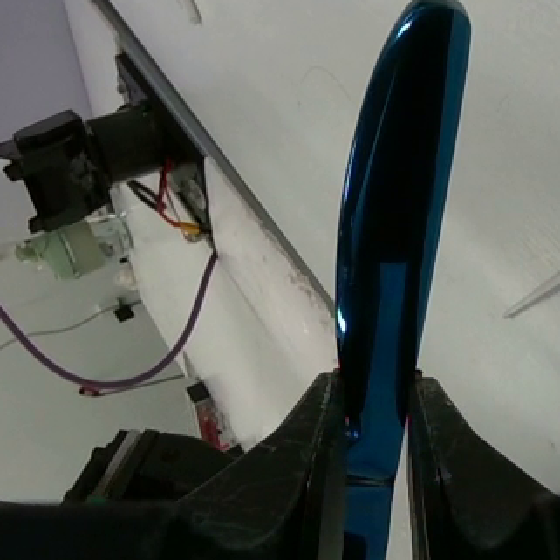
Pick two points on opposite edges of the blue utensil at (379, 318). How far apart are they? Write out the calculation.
Real span ≈ 1.7 cm
Endpoints: (335, 311), (422, 325)
Span in the image = √((422 - 335)² + (325 - 311)²) = 88 px
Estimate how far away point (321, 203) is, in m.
0.41
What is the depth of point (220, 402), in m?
0.97
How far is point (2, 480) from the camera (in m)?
2.68
